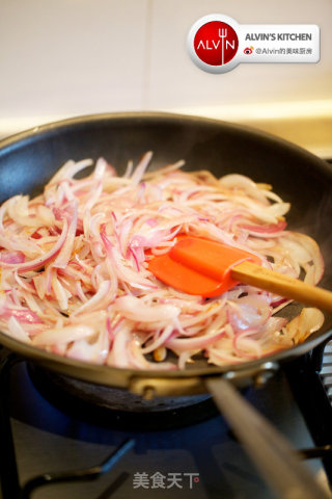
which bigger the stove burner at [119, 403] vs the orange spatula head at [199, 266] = stove burner
